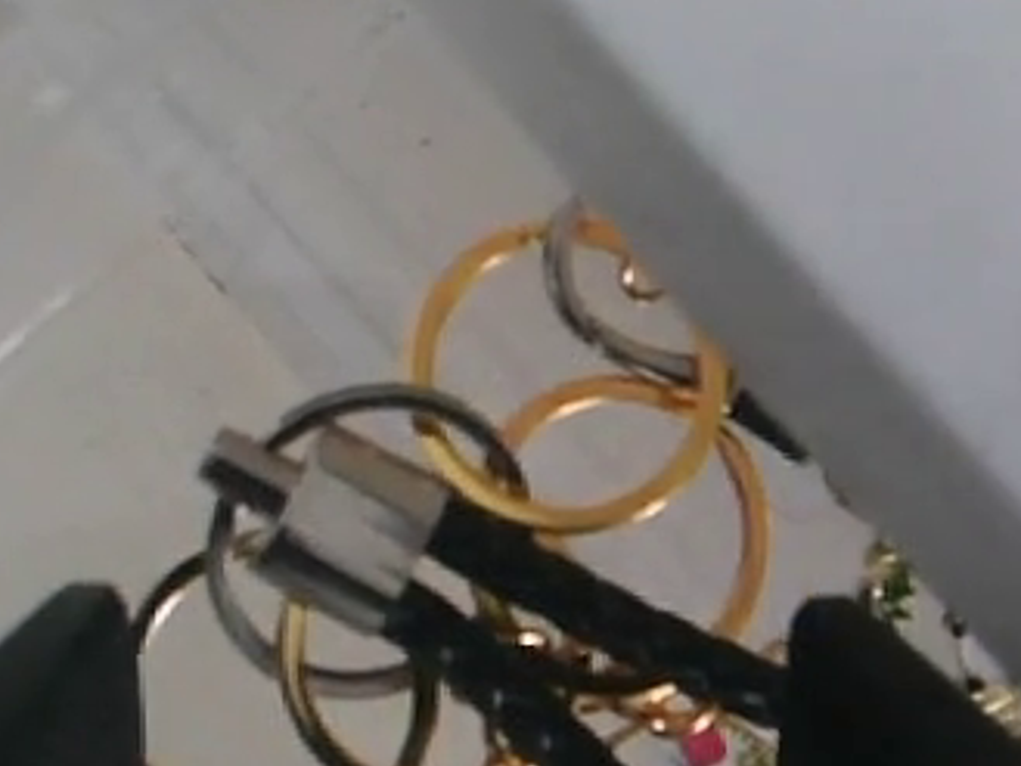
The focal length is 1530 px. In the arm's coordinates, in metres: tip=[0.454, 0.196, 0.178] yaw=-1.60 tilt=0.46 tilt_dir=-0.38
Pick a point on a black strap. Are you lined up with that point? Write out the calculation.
Black strap: at (563, 606)
Spot straight below the gripper: (450, 676)
Error right in the image ≈ 0.010 m
Error up in the image ≈ 0.006 m
Image right, in the arm's axes = (cos(yaw), sin(yaw)) = (cos(-1.60), sin(-1.60)) = (-0.029, -1.000)
Image up, in the arm's axes = (-sin(yaw), cos(yaw)) = (1.000, -0.029)
Move = error right × image right + error up × image up = 0.010 × (-0.029, -1.000) + 0.006 × (1.000, -0.029) = (0.006, -0.010) m
Goal = tip + move = (0.454, 0.196) + (0.006, -0.010) = (0.460, 0.186) m
Distance to move = √(0.006² + (-0.010)²) = 0.012 m
Lined up (within 0.02 m)? 0.012 < 0.02, so yes
